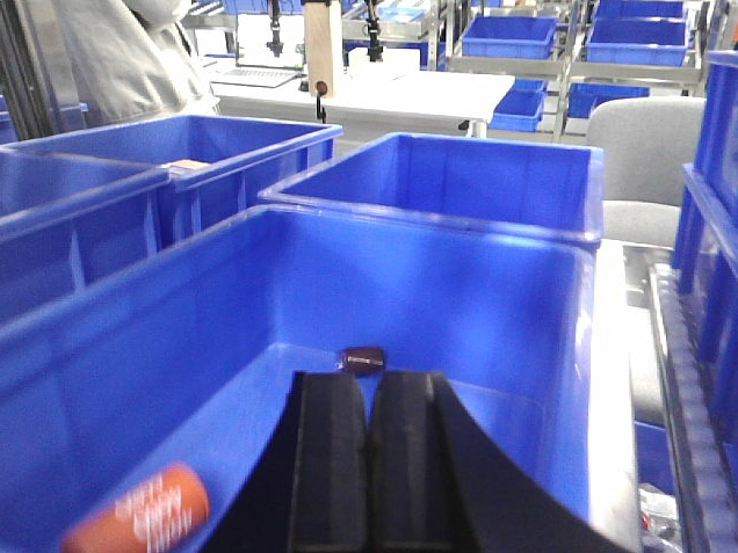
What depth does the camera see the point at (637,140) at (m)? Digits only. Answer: 1.240
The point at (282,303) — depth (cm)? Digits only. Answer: 59.2
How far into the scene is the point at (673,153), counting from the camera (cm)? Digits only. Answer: 121.8
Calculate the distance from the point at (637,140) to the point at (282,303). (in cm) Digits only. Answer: 98.8
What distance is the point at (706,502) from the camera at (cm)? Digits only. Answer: 47.3
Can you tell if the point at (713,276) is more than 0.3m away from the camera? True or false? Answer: true
